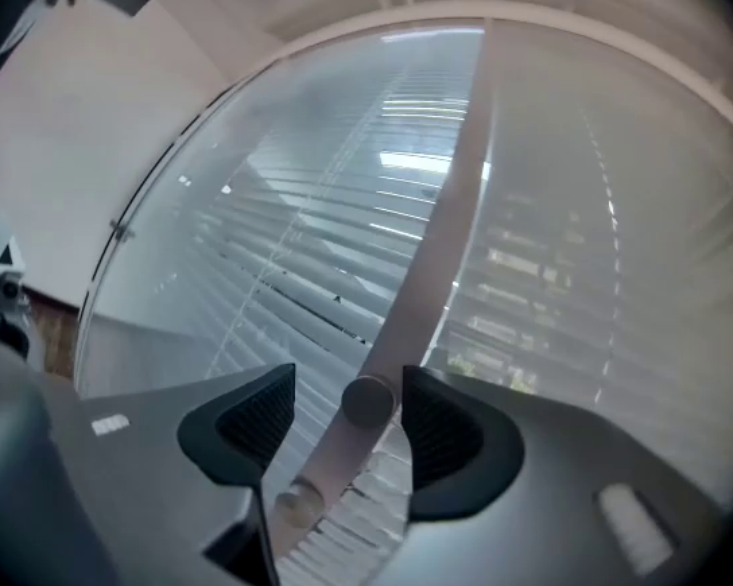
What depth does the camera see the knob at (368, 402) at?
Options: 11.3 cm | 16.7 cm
11.3 cm
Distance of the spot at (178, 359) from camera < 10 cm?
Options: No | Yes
No
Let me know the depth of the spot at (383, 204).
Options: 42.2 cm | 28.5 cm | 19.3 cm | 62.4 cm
19.3 cm
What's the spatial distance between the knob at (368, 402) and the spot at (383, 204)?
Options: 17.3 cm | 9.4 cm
17.3 cm
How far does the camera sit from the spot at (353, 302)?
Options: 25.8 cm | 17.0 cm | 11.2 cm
17.0 cm
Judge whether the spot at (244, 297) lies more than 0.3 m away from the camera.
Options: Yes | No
No
